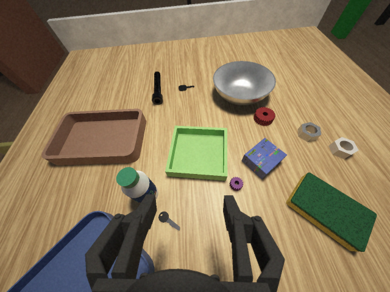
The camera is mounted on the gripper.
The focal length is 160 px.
Depth estimate for pixel x=91, y=186, please.
33.6 centimetres
Say which is more distant from the camera: the gear seen at x=237, y=181 or the bottle seen at x=136, y=184.
The gear
From the camera, how far is pixel x=347, y=193?
30.1 centimetres
Now find how far the gear seen at x=237, y=181 is from the tray seen at x=198, y=153.
10.5 centimetres
Which is nearer to the camera, would you say: pixel x=16, y=44 or the key seen at x=167, y=220?
The key seen at x=167, y=220
What depth does the camera see the sponge seen at x=332, y=212 at?
26.2 centimetres
